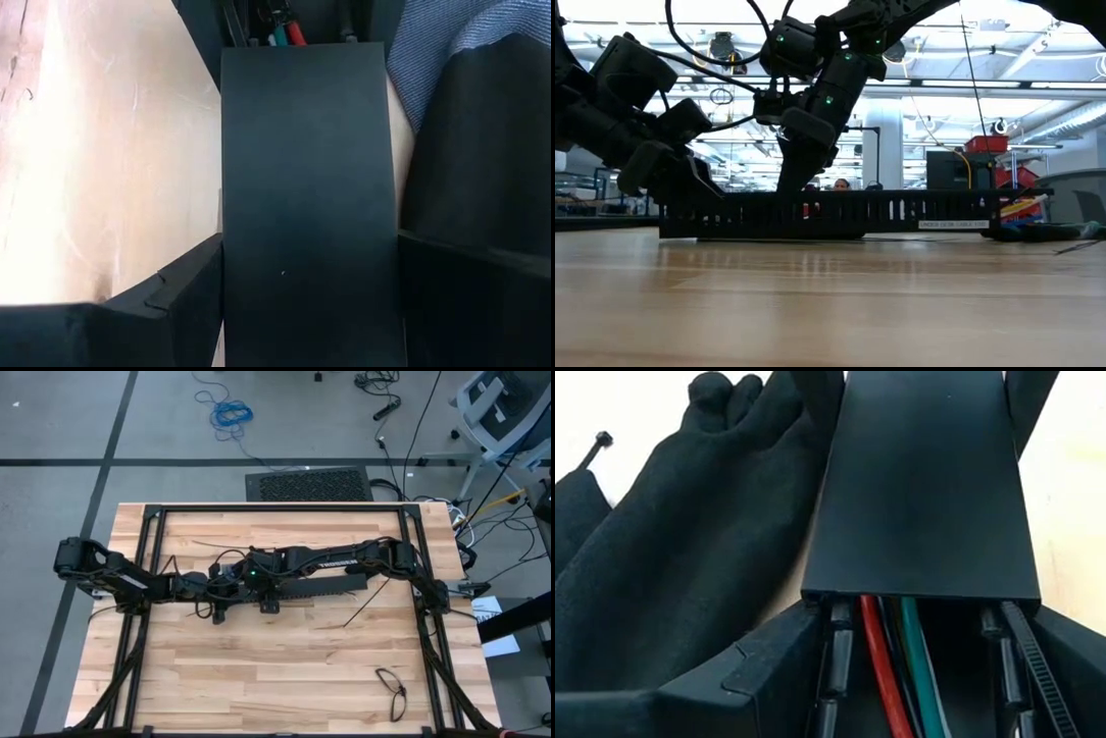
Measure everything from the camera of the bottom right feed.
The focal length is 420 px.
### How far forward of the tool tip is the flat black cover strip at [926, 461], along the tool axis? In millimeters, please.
about 20 mm

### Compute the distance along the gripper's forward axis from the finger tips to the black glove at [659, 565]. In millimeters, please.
about 40 mm

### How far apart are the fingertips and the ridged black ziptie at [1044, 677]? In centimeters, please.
about 3.5 cm

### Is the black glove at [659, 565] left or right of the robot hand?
left

